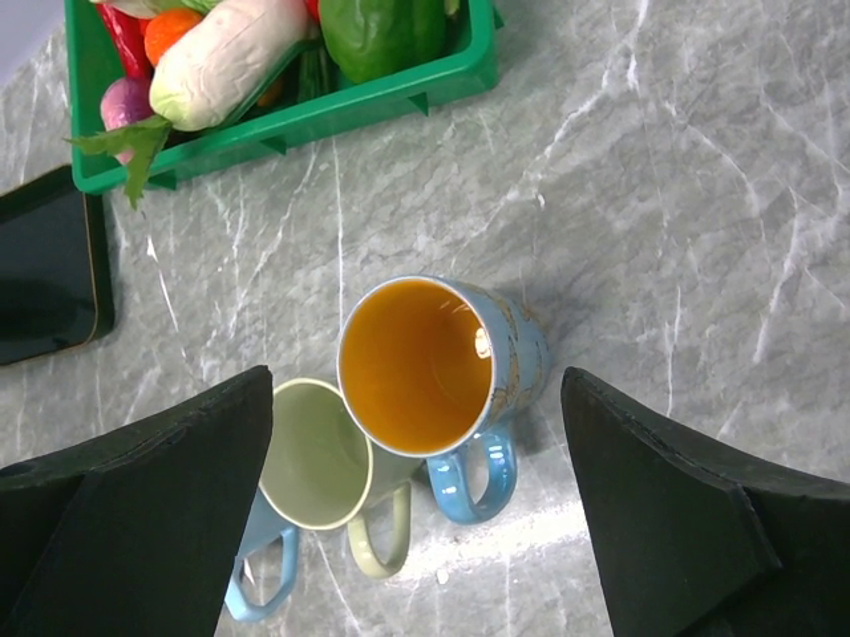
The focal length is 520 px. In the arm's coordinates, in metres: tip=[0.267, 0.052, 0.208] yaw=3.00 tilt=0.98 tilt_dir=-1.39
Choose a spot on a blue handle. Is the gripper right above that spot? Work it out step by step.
Blue handle: at (446, 470)
Spot straight below the gripper: (566, 354)
Error right in the image ≈ -0.035 m
Error up in the image ≈ -0.052 m
Image right, in the arm's axes = (cos(yaw), sin(yaw)) = (cos(3.00), sin(3.00)) = (-0.990, 0.141)
Image up, in the arm's axes = (-sin(yaw), cos(yaw)) = (-0.141, -0.990)
Move = error right × image right + error up × image up = -0.035 × (-0.990, 0.141) + (-0.052) × (-0.141, -0.990) = (0.042, 0.047) m
Target = tip + move = (0.267, 0.052) + (0.042, 0.047) = (0.309, 0.099) m
Length of the move = √(0.042² + 0.047²) = 0.063 m
Lined up (within 0.02 m)? 0.063 ≥ 0.02, so no
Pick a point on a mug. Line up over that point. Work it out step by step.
Mug: at (441, 358)
Spot straight below the gripper: (566, 354)
Error right in the image ≈ -0.080 m
Error up in the image ≈ -0.004 m
Image right, in the arm's axes = (cos(yaw), sin(yaw)) = (cos(3.00), sin(3.00)) = (-0.990, 0.141)
Image up, in the arm's axes = (-sin(yaw), cos(yaw)) = (-0.141, -0.990)
Move = error right × image right + error up × image up = -0.080 × (-0.990, 0.141) + (-0.004) × (-0.141, -0.990) = (0.080, -0.007) m
Target = tip + move = (0.267, 0.052) + (0.080, -0.007) = (0.347, 0.045) m
Length of the move = √(0.080² + (-0.007)²) = 0.080 m
Lined up already (within 0.02 m)? 0.080 ≥ 0.02, so no
